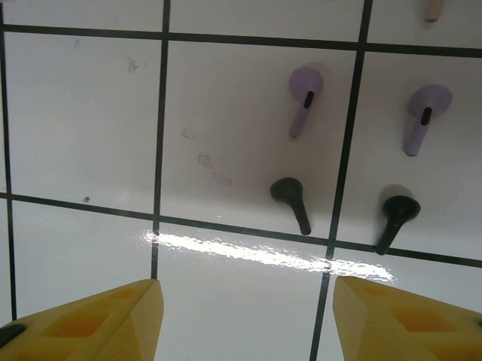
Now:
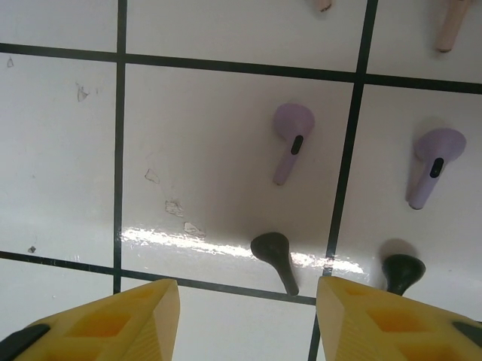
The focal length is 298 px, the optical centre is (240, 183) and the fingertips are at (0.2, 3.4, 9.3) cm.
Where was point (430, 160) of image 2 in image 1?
[420, 111]
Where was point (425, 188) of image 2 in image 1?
[418, 137]
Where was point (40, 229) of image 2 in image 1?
[93, 182]
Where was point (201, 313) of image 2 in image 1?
[227, 255]
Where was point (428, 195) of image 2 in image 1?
[420, 143]
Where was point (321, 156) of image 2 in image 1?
[330, 113]
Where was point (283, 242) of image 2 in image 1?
[298, 186]
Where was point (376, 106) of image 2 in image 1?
[375, 69]
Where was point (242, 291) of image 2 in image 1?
[262, 233]
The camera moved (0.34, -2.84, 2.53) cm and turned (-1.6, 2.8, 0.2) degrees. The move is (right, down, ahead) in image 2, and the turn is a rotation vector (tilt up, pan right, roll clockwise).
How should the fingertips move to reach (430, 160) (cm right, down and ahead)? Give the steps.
In image 1: (420, 111)
Lens distortion: small
Without the rotation = (420, 111) rotated by (1.6, -2.8, -0.2) degrees = (402, 104)
Shift in y = 104 - 160 = -56 px
Pixels from centre = 104 - 183 = -79 px
Depth = (focal length * move down - pixels from centre * move ahead) / shift = (298 * (-2.84) - (-79) * 2.53) / (-56) = (-846.32 - (-199.87)) / (-56) = -646.45 / (-56) = 11.5 cm
Right of the camera = (x - centre x) * depth / focal length = (430 - 240) * 11.5 / 298 = 7.3 cm
Down from the camera = (y - centre y) * depth / focal length = (160 - 183) * 11.5 / 298 = -0.9 cm
Offset = (right, down, depth) - fingertips = (7.3, -0.9, 11.5) - (0.2, 3.4, 9.3) = (7.1, -4.3, 2.2) cm
If I closed now, would that point be between the fingertips? no
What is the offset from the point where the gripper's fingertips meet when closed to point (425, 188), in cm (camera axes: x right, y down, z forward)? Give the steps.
In image 1: (418, 137)
Lens distortion: small
Without the rotation = (418, 137) rotated by (1.6, -2.8, -0.2) degrees = (399, 129)
Shift in y = 129 - 188 = -59 px
Pixels from centre = 129 - 183 = -54 px
Depth = (focal length * move down - pixels from centre * move ahead) / shift = (298 * (-2.84) - (-54) * 2.53) / (-59) = (-846.32 - (-136.62)) / (-59) = -709.7 / (-59) = 12.0 cm
Right of the camera = (x - centre x) * depth / focal length = (425 - 240) * 12.0 / 298 = 7.4 cm
Down from the camera = (y - centre y) * depth / focal length = (188 - 183) * 12.0 / 298 = 0.2 cm
Offset = (right, down, depth) - fingertips = (7.4, 0.2, 12.0) - (0.2, 3.4, 9.3) = (7.2, -3.2, 2.7) cm
If I closed now, would that point be between the fingertips? no
